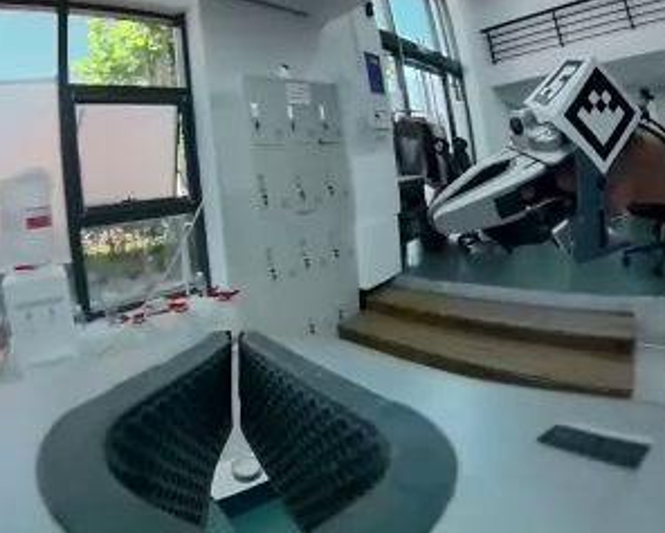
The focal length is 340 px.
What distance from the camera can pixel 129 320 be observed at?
81.51 inches

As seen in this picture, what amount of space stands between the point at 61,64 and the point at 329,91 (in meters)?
2.277

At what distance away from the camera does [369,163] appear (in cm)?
317.1

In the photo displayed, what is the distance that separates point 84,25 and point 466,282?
4.105 m

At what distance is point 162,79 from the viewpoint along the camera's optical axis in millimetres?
2378

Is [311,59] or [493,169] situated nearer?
[493,169]

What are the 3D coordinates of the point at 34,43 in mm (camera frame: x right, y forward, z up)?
(-2209, 1512, 1585)

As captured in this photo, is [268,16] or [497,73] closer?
[268,16]

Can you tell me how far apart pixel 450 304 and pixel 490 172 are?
2.964 metres

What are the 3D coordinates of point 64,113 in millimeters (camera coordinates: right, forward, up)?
(-1955, 1786, 1042)

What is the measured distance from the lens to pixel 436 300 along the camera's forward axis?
10.659 ft

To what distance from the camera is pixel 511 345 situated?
2.606 metres

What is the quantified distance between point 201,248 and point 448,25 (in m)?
8.120

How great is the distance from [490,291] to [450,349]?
0.820m

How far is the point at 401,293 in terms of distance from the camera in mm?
3456

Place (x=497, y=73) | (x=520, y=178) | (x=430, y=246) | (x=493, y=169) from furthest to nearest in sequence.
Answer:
(x=497, y=73)
(x=430, y=246)
(x=493, y=169)
(x=520, y=178)

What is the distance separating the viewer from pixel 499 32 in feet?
24.963

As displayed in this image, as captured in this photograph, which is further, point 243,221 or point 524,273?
point 524,273

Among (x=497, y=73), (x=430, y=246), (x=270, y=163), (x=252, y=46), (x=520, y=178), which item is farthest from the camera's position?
(x=497, y=73)

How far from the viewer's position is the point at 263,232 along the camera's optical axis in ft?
7.787

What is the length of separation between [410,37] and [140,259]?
19.903 feet

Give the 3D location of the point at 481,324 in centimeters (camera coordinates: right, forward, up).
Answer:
(117.9, 280.7, -48.7)

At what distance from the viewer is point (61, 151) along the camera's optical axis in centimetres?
185.1
